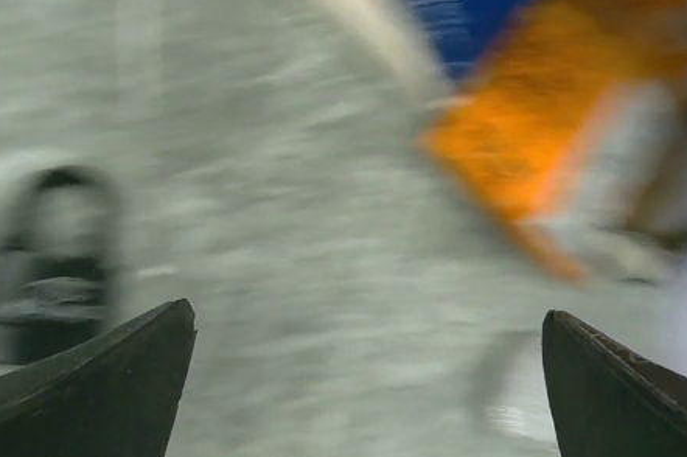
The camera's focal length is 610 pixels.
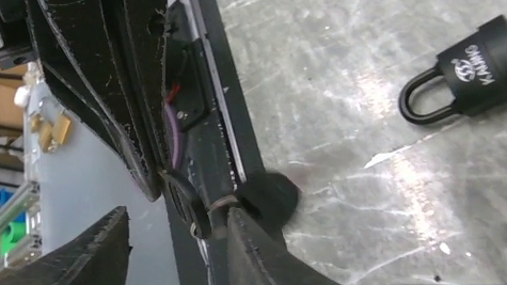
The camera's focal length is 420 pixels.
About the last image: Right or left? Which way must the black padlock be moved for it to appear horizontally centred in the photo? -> left
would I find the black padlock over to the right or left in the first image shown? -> left
